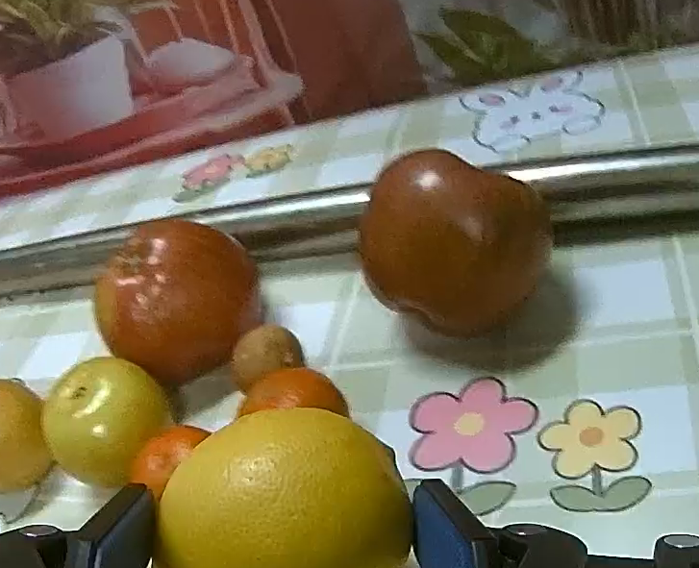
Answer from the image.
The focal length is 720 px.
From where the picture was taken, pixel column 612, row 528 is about 0.185 metres away.
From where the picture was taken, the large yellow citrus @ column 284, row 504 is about 0.120 metres away.
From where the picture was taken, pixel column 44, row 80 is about 0.694 metres away.
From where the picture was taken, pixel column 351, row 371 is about 0.273 metres away.
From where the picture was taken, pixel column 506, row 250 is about 0.238 metres away.
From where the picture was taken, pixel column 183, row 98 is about 0.700 metres away.
